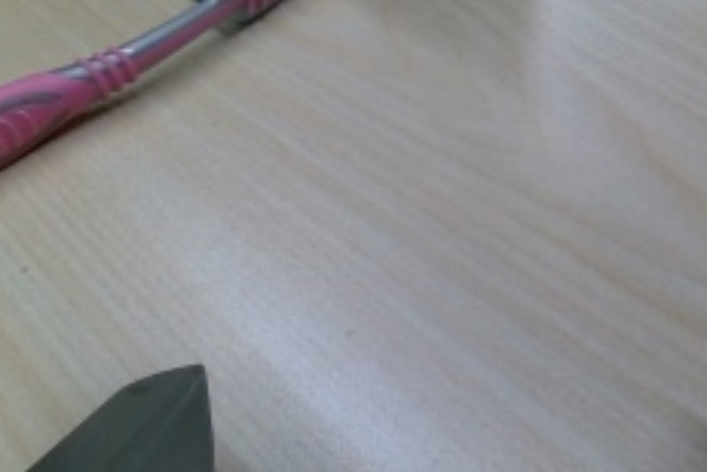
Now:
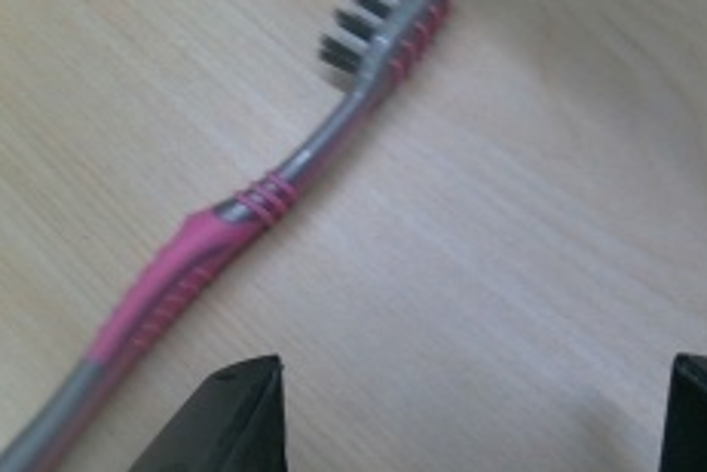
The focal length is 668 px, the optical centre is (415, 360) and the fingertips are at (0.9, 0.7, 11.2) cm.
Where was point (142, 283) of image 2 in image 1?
out of view
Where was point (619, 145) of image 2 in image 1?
[446, 67]
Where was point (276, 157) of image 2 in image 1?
[123, 41]
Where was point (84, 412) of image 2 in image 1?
out of view
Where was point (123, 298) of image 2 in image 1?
out of view
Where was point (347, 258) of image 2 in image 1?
[183, 136]
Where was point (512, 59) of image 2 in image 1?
[359, 12]
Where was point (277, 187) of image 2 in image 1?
[118, 58]
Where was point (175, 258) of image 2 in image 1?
out of view
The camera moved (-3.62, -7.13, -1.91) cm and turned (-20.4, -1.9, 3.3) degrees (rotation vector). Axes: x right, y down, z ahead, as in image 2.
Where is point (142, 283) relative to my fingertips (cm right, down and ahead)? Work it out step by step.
Same point in image 1: out of view, so can't triangulate
Depth: about 12.6 cm
Right of the camera = (x - centre x) * depth / focal length = (142 - 415) * 12.6 / 668 = -5.1 cm
Down from the camera = (y - centre y) * depth / focal length = (283 - 360) * 12.6 / 668 = -1.5 cm
Offset = (right, down, depth) - fingertips = (-5.1, -1.5, 12.6) - (0.9, 0.7, 11.2) = (-6.0, -2.2, 1.4) cm
Would the fingertips close on that exact spot? no
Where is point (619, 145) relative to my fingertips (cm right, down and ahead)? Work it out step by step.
Same point in image 1: (446, 67)
Lens distortion: small
Without the rotation = (446, 67) rotated by (20.4, 1.9, -3.3) degrees = (450, -291)
Disparity in y = -291 - 145 = -436 px
Pixels from centre = -291 - 360 = -651 px
Depth = (focal length * move down - pixels from centre * move ahead) / disparity = (668 * (-7.13) - (-651) * (-1.91)) / (-436) = (-4762.84 - 1243.41) / (-436) = -6006.25 / (-436) = 13.8 cm
Right of the camera = (x - centre x) * depth / focal length = (619 - 415) * 13.8 / 668 = 4.2 cm
Down from the camera = (y - centre y) * depth / focal length = (145 - 360) * 13.8 / 668 = -4.4 cm
Offset = (right, down, depth) - fingertips = (4.2, -4.4, 13.8) - (0.9, 0.7, 11.2) = (3.3, -5.1, 2.6) cm
Would the fingertips close on that exact spot? no
